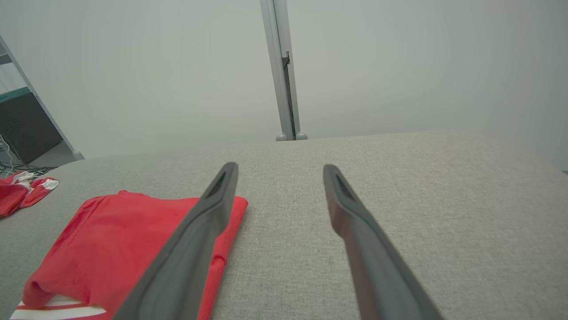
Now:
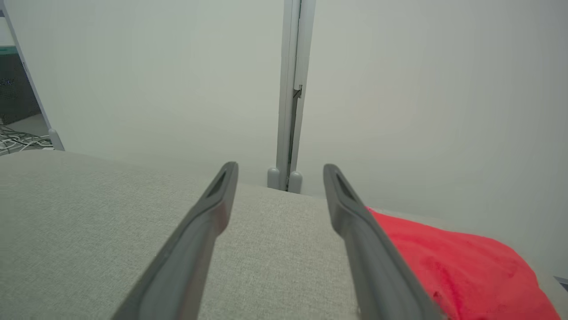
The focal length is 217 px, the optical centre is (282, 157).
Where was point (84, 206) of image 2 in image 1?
[140, 177]
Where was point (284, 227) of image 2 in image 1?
[299, 156]
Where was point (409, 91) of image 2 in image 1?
[383, 33]
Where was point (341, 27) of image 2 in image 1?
out of view
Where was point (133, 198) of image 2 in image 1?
[176, 165]
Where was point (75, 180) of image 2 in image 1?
[123, 167]
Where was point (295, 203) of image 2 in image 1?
[304, 142]
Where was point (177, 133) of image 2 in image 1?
[189, 124]
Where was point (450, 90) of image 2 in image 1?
[418, 23]
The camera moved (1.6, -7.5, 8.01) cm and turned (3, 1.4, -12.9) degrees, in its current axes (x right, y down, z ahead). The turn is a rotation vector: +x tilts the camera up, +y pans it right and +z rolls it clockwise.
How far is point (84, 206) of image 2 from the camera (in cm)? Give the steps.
Same point in image 1: (140, 177)
Lens distortion: too large to triangulate
Estimated depth ≈ 31.0 cm
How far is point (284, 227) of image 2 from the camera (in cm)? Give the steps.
Same point in image 1: (299, 156)
Lens distortion: small
With the camera's turn undone = (299, 156) rotated by (-3, -1.4, 12.9) degrees = (292, 170)
Shift in y = 170 − 227 = -57 px
Pixels from centre = 170 − 157 = 13 px
Depth = (focal length × move down − pixels from centre × move ahead) ÷ shift = (217 × (-7.5) − 13 × 8.01) ÷ (-57) = (-1627.5 − 104.13) ÷ (-57) = -1731.63 ÷ (-57) = 30.4 cm
